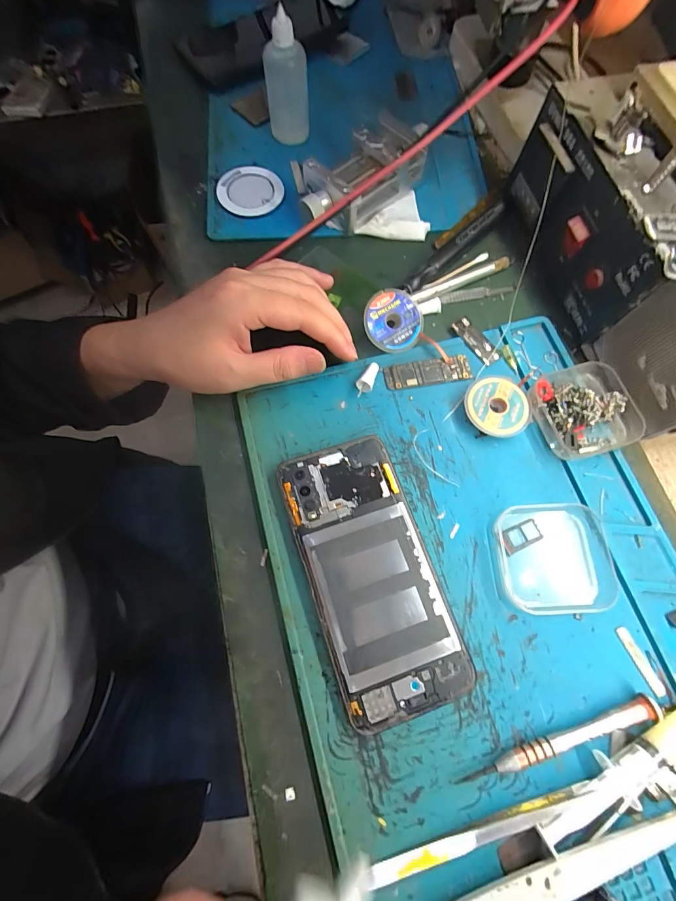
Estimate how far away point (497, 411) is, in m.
0.259
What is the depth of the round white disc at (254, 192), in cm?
33.5
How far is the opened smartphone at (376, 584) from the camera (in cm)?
23.2
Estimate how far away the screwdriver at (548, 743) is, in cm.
20.4
